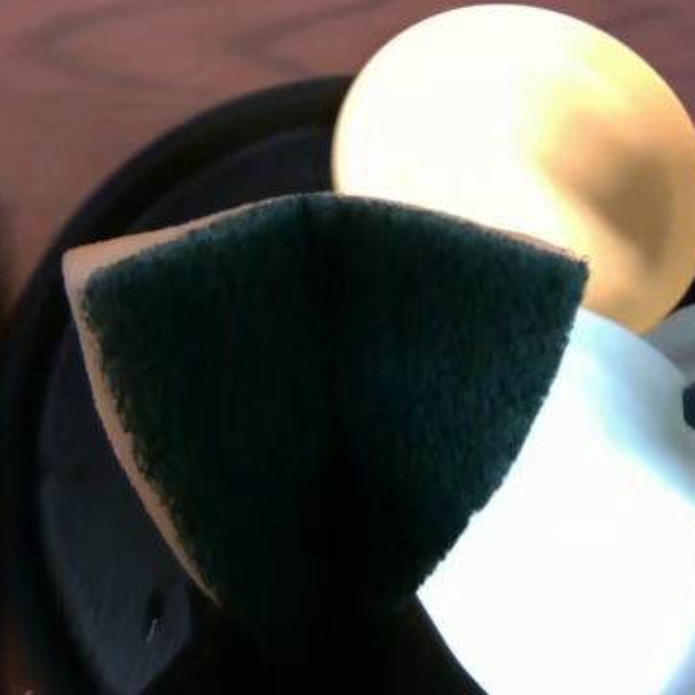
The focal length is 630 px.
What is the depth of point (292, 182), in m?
0.31
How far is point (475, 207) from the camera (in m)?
0.31
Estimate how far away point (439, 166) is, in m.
0.32
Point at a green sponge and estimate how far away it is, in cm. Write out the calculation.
Location: (331, 336)
Opposite edges: (145, 474), (574, 311)
Size in the image = sqrt((574 - 145)^2 + (474 - 311)^2) = 459 px
Real size: about 5.0 cm
Depth = focal length * real size / size in the image = 630 * 5.0 / 459 = 6.9 cm
